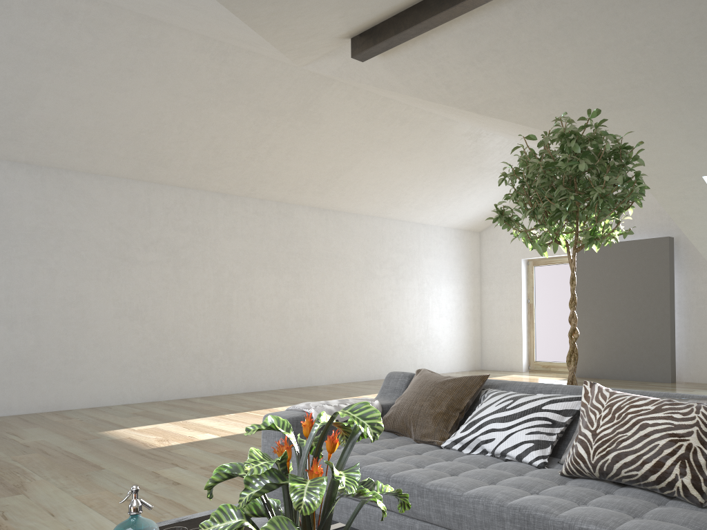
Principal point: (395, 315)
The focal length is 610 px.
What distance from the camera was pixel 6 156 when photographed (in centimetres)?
659

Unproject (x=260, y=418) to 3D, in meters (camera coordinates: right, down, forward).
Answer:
(-1.38, 1.05, 6.27)

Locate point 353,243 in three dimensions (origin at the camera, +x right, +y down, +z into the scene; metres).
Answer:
(-0.70, -1.18, 10.04)

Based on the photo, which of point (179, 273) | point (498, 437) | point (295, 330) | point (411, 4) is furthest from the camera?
point (295, 330)

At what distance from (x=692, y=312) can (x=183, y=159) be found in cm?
764

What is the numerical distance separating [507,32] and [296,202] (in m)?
4.70

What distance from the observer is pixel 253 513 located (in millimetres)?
1226

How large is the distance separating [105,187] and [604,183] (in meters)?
6.44

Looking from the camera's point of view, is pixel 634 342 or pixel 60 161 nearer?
pixel 60 161

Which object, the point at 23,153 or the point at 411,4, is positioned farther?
the point at 23,153

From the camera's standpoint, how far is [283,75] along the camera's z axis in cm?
656

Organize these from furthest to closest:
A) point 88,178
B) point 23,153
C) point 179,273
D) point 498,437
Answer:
point 179,273 → point 88,178 → point 23,153 → point 498,437

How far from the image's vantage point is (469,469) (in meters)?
2.35

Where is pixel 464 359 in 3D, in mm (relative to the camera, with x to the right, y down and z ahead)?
(1335, 861, 11965)

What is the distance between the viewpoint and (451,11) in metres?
4.94

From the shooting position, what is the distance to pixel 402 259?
10820mm

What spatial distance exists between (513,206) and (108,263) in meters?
7.21

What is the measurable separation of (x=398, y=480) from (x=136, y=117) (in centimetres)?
581

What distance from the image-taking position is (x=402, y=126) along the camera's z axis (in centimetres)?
807

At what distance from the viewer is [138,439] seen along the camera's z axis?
204 inches

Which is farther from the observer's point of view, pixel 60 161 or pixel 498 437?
pixel 60 161

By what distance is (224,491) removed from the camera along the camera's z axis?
356 centimetres

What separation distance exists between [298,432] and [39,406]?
17.5ft
